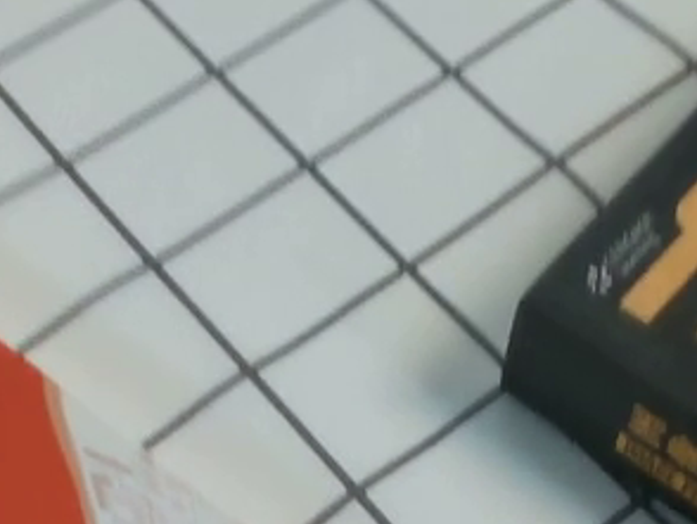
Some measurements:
- I'd like the distance from the camera to the point at (560, 473). Give it in inches.
= 12.2
- What's the z-distance of the point at (437, 226) from the camera? Give it in inches.
= 13.7
- Which of the point at (437, 55) or the point at (470, 451) is the shorter distance from the camera?
= point at (470, 451)
- Compute the depth of the point at (238, 32) in camera coordinates. Give it in inches.
= 15.2
- Based on this photo, what's the distance between the point at (437, 55) and the point at (470, 451)? Give it in inches.
= 4.6
- Please report the distance between the lens and the point at (548, 430). Give it in inches.
= 12.4
